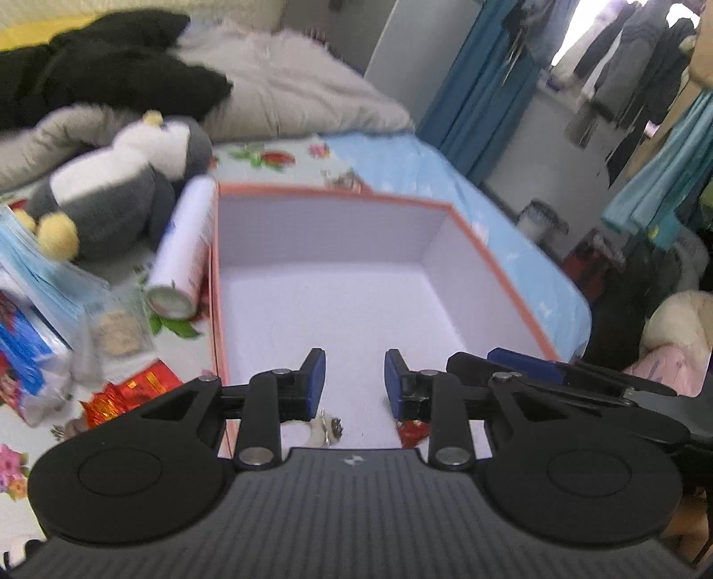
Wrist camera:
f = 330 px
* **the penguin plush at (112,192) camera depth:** 10.6 inches
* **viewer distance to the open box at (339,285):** 16.8 inches
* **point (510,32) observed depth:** 51.9 inches
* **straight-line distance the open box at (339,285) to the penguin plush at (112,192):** 11.7 inches
